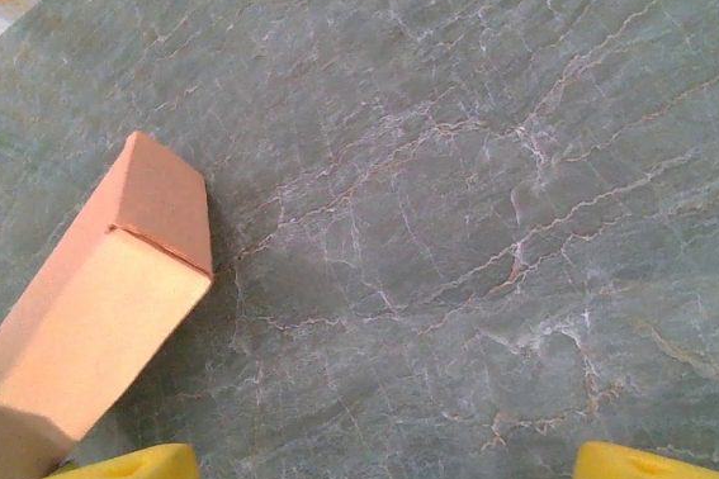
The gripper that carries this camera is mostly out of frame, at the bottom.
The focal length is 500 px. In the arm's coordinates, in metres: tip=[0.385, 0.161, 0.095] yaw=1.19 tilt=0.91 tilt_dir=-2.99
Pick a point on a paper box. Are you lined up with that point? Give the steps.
Paper box: pixel (93, 322)
Spot straight below the gripper: (517, 451)
Gap right in the image ≈ -0.139 m
Gap up in the image ≈ 0.047 m
Image right, in the arm's axes = (cos(yaw), sin(yaw)) = (cos(1.19), sin(1.19)) = (0.372, 0.928)
Image up, in the arm's axes = (-sin(yaw), cos(yaw)) = (-0.928, 0.372)
Move = gap right × image right + gap up × image up = -0.139 × (0.372, 0.928) + 0.047 × (-0.928, 0.372) = (-0.095, -0.112) m
Target = tip + move = (0.385, 0.161) + (-0.095, -0.112) = (0.290, 0.049) m
Length of the move = √((-0.095)² + (-0.112)²) = 0.147 m
Lined up (within 0.02 m)? 0.147 ≥ 0.02, so no
